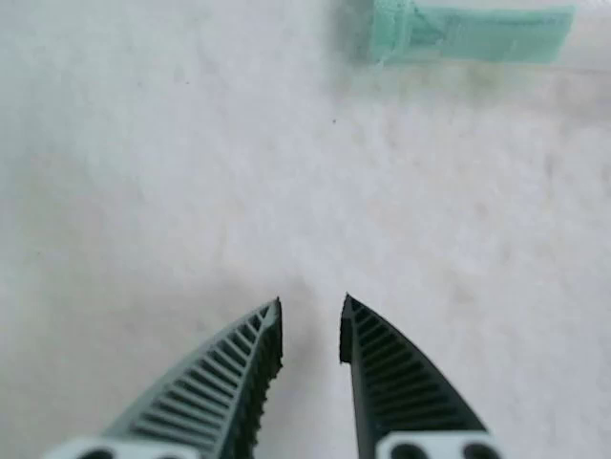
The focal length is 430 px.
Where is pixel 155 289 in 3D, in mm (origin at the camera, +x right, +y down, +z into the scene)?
(-60, 22, 169)

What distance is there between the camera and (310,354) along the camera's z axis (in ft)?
0.523

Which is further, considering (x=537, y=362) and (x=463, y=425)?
(x=537, y=362)

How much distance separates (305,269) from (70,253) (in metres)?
0.096

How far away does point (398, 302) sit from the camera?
6.16 inches

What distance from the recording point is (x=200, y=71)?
17.6 cm

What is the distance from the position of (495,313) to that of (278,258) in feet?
0.265

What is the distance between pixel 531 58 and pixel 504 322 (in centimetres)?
9.5

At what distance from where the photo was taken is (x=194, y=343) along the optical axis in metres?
0.165

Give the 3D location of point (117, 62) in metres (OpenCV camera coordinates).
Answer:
(-0.079, -0.071, 0.181)

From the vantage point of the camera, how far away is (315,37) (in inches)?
6.75

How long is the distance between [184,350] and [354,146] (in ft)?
0.332

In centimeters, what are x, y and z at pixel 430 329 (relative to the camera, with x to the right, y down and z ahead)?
(4.4, 3.4, 15.4)

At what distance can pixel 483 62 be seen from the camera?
161 millimetres

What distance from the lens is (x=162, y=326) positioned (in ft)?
0.548

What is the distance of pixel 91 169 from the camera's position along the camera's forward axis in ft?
0.581

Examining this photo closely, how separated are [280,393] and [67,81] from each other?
15.4 cm

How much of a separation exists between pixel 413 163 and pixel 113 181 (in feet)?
0.392

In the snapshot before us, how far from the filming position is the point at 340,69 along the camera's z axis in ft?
0.554

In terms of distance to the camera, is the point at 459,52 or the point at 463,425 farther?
the point at 459,52
